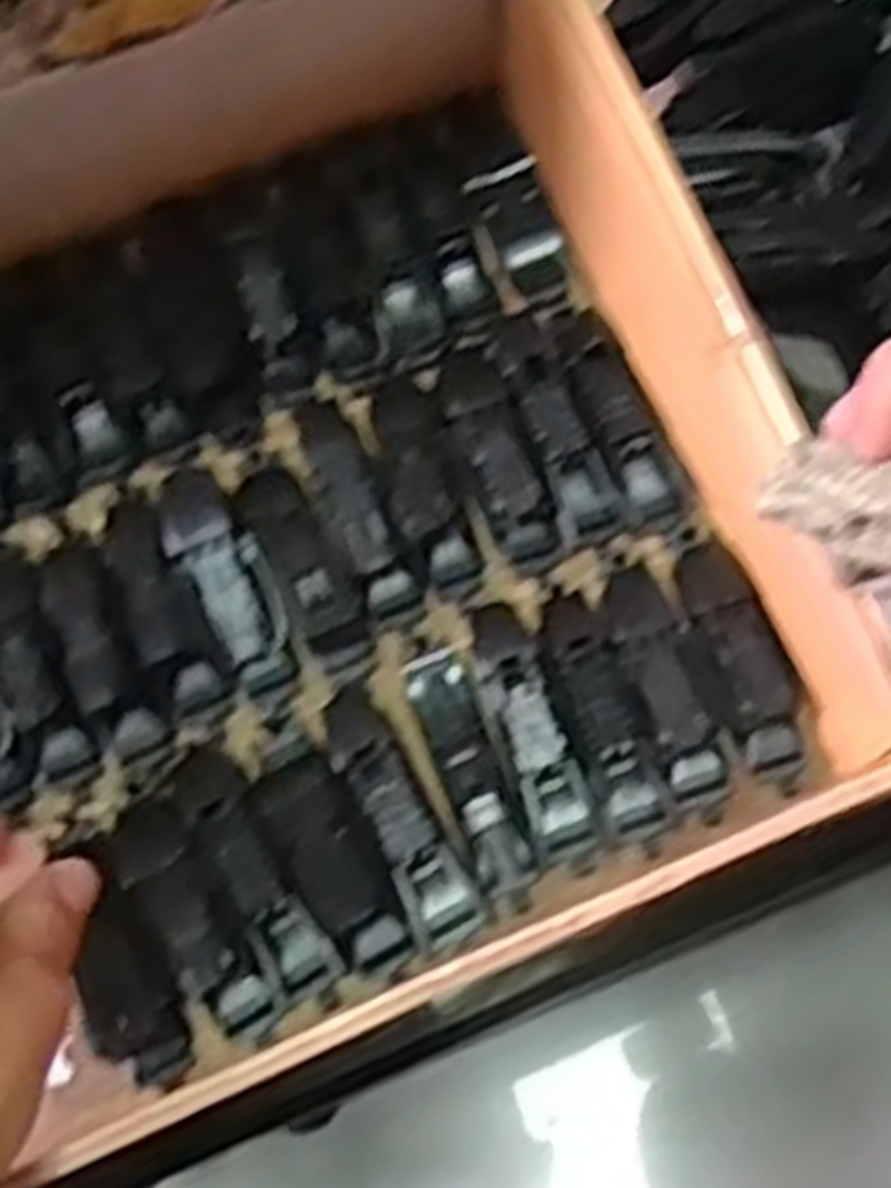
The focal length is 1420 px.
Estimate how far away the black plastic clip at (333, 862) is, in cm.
38.5
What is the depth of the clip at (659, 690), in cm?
40.4
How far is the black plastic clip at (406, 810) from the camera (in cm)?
39.2
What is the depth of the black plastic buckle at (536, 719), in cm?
39.7
